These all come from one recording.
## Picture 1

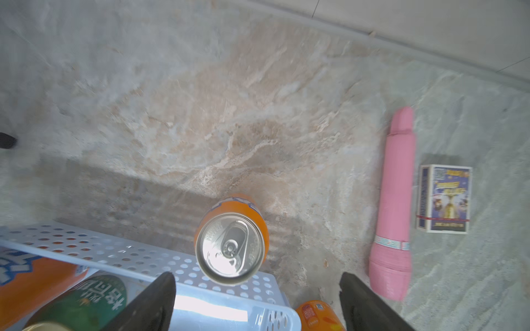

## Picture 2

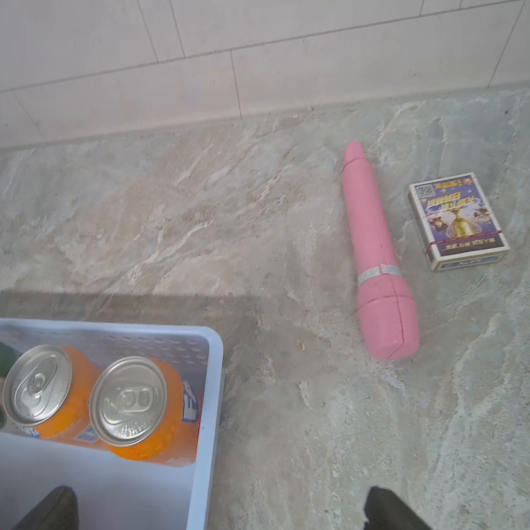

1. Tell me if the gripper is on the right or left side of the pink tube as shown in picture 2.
left
